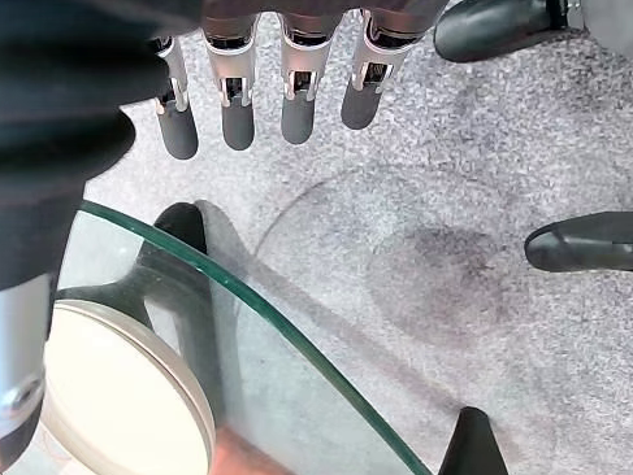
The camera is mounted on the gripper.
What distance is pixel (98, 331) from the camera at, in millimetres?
272 millimetres.
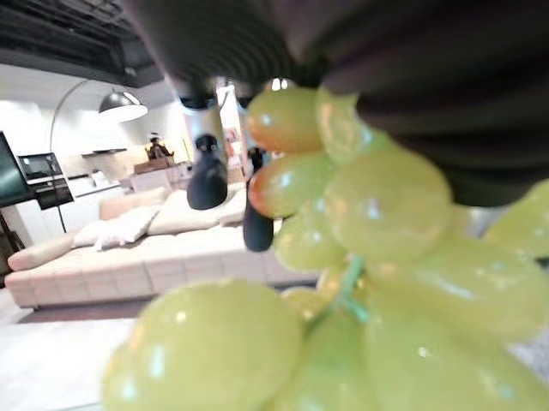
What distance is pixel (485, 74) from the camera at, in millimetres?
42 millimetres.
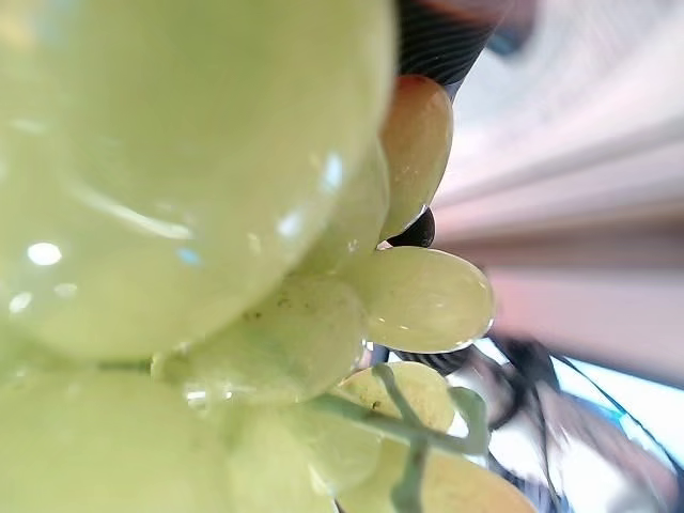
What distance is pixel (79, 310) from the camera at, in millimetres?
49 millimetres.
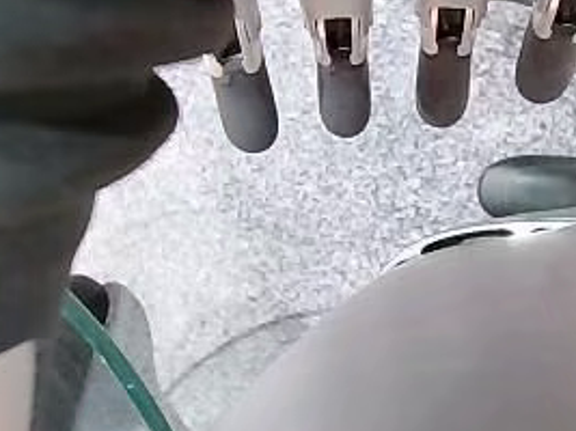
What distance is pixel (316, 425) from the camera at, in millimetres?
106 millimetres.
